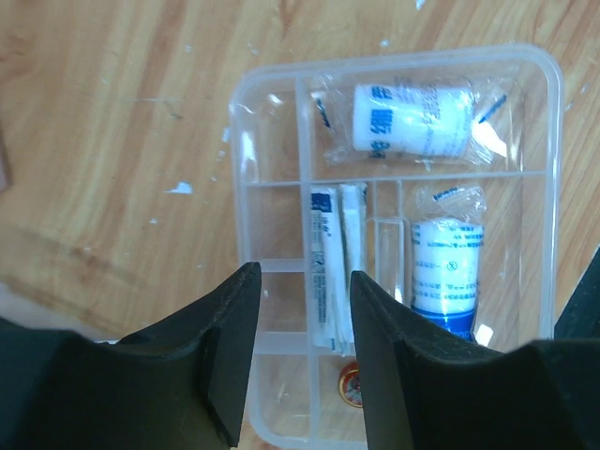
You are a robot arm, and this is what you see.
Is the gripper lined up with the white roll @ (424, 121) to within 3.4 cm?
No.

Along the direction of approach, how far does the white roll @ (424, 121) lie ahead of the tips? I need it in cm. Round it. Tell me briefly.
About 6 cm.

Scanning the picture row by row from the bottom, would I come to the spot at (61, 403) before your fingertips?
Yes.

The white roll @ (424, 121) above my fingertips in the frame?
Yes.

